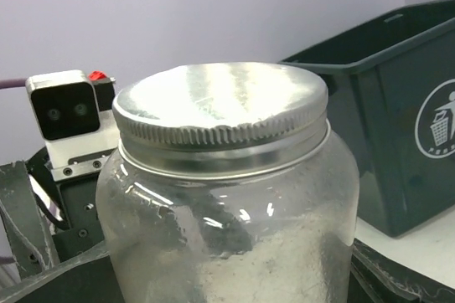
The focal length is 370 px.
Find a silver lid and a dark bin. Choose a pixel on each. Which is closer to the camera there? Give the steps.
Silver lid: pixel (220, 120), depth ≈ 6.8 cm
Dark bin: pixel (407, 69), depth ≈ 52.3 cm
Comparison: 6.8 < 52.3
Answer: silver lid
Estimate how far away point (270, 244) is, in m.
0.075
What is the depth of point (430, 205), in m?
0.658
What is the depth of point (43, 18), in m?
0.605
